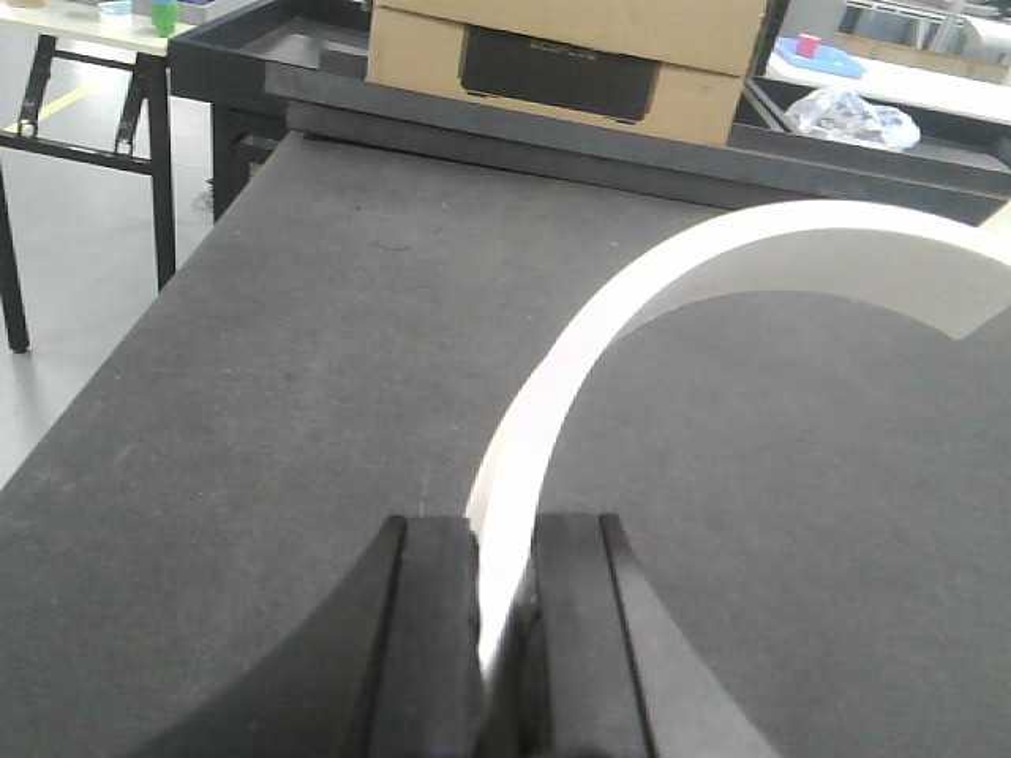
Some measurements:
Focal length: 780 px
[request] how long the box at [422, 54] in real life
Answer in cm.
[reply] 47.1 cm
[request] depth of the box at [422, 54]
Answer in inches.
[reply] 39.1 in
